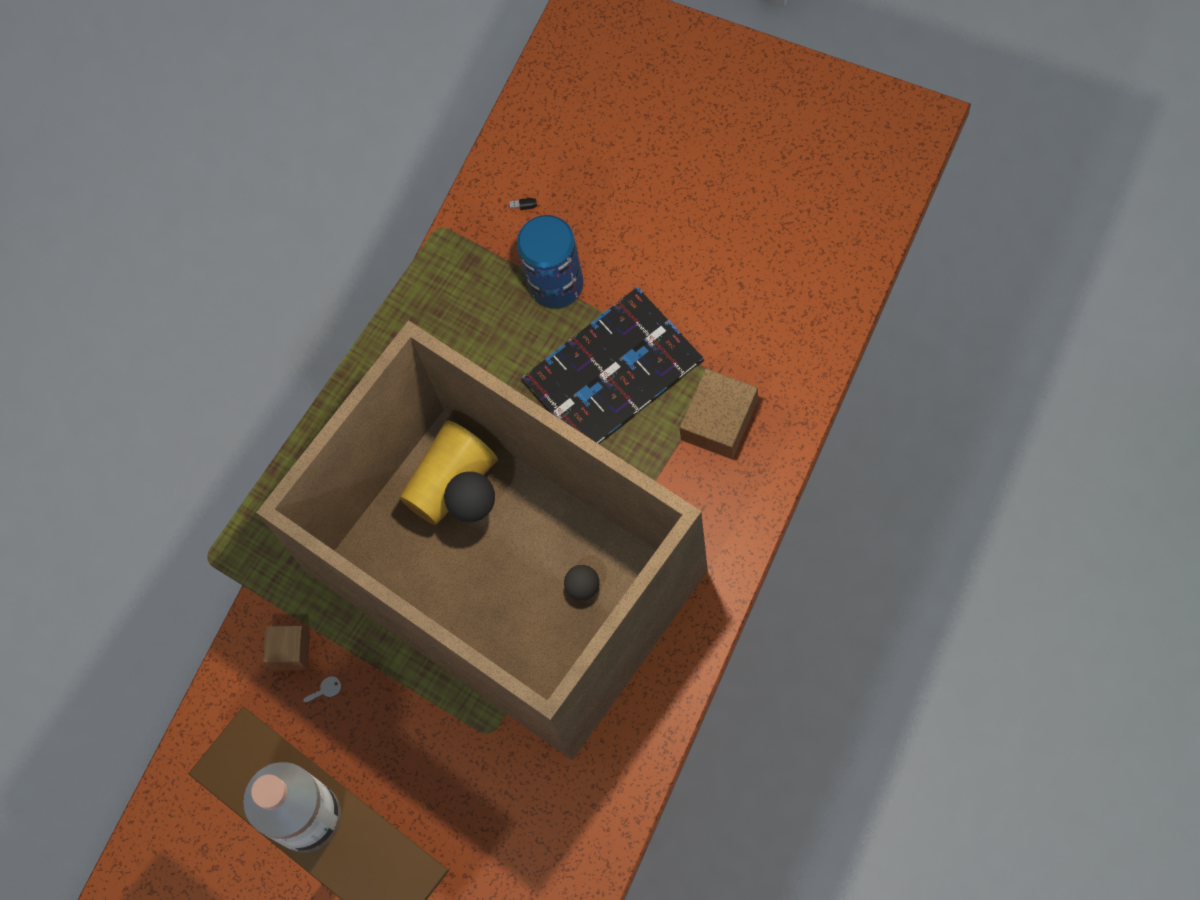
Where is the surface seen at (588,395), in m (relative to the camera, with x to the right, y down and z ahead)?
(-0.013, -0.063, 2.173)

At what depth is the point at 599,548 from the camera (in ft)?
6.942

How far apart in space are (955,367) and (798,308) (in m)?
0.970

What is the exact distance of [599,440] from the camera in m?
2.153

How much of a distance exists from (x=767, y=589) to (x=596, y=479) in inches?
41.48

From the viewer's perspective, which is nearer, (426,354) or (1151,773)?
(426,354)

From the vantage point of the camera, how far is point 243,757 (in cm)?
186.4

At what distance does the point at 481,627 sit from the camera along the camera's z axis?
2.096 m

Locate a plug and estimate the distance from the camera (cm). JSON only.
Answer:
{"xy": [524, 204], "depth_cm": 226.4}

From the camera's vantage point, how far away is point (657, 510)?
1.945m

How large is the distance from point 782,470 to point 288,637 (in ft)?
1.926

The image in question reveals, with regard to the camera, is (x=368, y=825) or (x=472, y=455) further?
(x=472, y=455)

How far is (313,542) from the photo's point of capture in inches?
75.46

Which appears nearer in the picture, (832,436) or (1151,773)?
(1151,773)

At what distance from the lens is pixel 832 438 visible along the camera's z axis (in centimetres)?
307.7

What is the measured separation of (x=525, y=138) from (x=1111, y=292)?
1.256 metres

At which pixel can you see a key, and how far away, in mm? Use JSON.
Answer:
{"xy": [326, 689], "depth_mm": 2088}

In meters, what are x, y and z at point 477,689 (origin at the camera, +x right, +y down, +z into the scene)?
(-0.134, 0.261, 2.038)

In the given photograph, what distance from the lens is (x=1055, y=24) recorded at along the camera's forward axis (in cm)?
330.3
